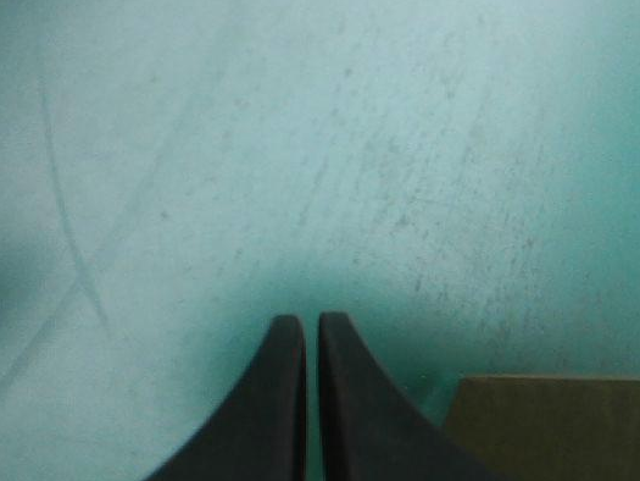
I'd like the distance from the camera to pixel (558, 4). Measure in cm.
Depth: 41.1 centimetres.
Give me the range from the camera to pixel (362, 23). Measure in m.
I'd say 0.297 metres.
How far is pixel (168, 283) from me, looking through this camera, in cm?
Estimated at 23.1 centimetres.
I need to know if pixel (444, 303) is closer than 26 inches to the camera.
Yes
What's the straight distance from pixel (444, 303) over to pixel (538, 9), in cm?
21.0 centimetres or so.
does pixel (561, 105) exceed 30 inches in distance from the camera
No
